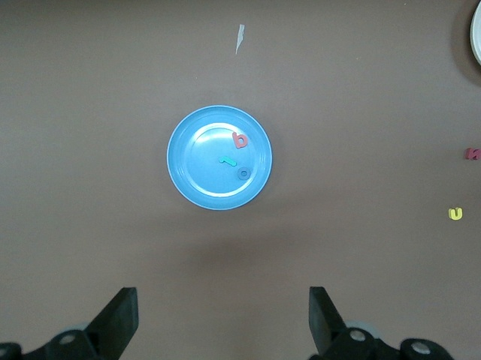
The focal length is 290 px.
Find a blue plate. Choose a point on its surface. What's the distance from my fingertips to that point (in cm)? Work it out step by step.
Where the fingertips would meet: pixel (224, 293), depth ~ 16.4 cm
Blue plate: pixel (219, 153), depth ~ 56.6 cm
Forward = object depth - fingertip depth = 56.6 - 16.4 = 40.2 cm
Right of the fingertips ~ -3.4 cm
Down from the fingertips ~ -12.0 cm
Straight-line distance = sqrt(forward**2 + right**2 + down**2) = sqrt(40.2**2 + (-3.4)**2 + (-12.0)**2) = 42.1 cm
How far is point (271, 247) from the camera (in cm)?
60.0
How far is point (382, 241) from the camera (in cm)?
60.7
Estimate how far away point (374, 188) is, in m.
0.59
